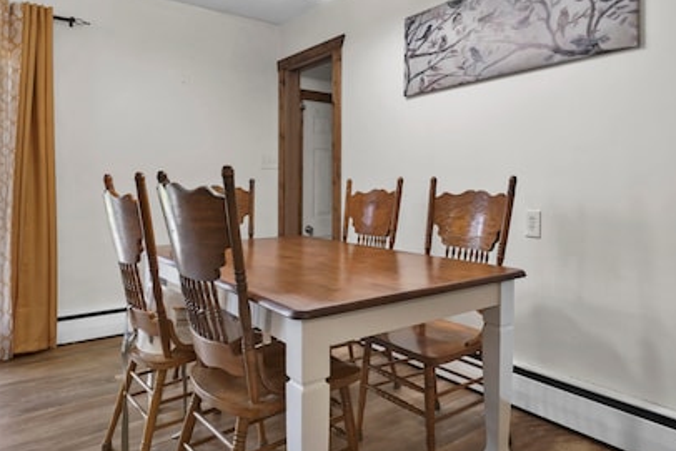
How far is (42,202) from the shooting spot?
3.26 metres

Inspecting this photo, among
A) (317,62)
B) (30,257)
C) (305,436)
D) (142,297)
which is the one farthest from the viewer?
(317,62)

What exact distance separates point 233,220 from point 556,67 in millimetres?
1647

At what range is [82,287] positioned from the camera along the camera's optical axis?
11.7 ft

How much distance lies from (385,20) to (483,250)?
181cm

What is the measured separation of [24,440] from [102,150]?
6.50 ft

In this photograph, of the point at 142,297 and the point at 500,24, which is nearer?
the point at 142,297

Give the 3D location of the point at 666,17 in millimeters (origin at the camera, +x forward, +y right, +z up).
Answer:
(1693, 1250, 790)

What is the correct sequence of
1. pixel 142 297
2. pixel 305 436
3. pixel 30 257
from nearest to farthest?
pixel 305 436 < pixel 142 297 < pixel 30 257

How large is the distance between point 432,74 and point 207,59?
2060 millimetres

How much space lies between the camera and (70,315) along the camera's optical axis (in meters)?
3.52

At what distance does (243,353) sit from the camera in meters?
1.36

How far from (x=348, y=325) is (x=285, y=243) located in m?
1.30

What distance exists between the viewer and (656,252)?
1795 mm

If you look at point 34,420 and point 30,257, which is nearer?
point 34,420

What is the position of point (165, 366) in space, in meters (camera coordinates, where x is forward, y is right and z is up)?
(1.74, -0.57, -0.47)

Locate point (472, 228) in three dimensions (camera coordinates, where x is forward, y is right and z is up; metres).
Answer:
(2.06, 0.58, -0.01)

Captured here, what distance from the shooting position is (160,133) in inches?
149

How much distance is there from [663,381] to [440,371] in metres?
1.16

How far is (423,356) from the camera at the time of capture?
5.69 ft

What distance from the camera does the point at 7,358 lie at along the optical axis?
3.20 metres

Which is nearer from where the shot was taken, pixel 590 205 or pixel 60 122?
pixel 590 205

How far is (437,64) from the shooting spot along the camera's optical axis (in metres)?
2.67
